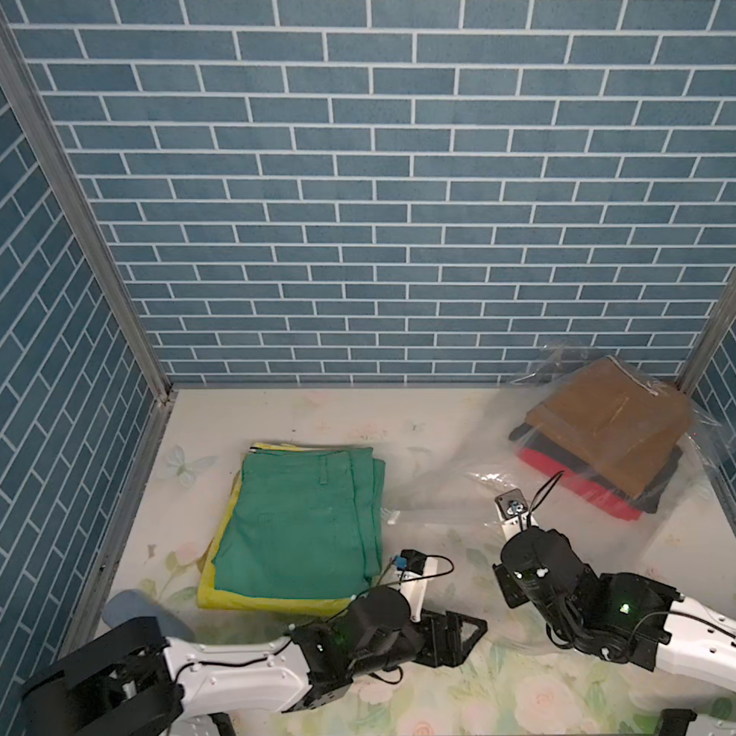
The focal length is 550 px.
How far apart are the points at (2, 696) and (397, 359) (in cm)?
88.8
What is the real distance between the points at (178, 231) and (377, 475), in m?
0.563
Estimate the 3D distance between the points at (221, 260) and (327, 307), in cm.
21.6
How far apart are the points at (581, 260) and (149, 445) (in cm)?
96.1
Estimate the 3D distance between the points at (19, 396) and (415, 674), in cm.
72.2
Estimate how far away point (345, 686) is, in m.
0.635
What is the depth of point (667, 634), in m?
0.509
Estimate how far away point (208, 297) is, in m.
1.094
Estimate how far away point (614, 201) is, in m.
0.930
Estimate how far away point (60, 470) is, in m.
0.903
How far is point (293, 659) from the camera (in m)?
0.612
